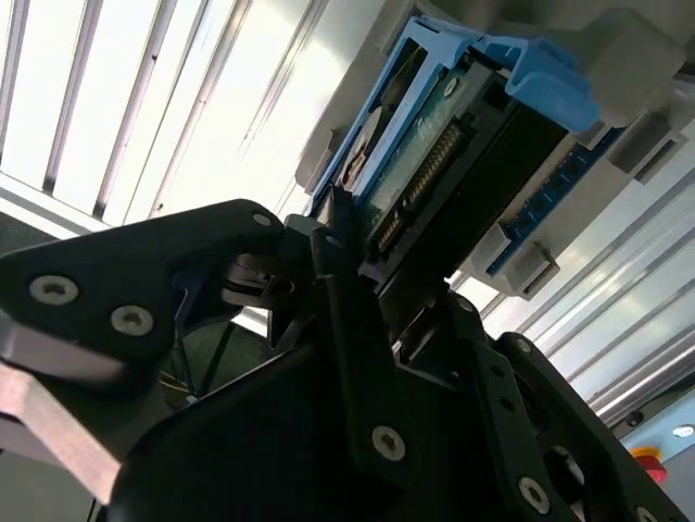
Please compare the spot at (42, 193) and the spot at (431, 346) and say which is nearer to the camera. The spot at (431, 346), it seems.
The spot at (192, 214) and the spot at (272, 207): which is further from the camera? The spot at (272, 207), I'd say.
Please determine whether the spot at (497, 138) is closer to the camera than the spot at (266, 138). Yes
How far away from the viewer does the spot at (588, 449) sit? About 9.4 cm.
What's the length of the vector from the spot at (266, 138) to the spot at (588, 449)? ~27.1 cm
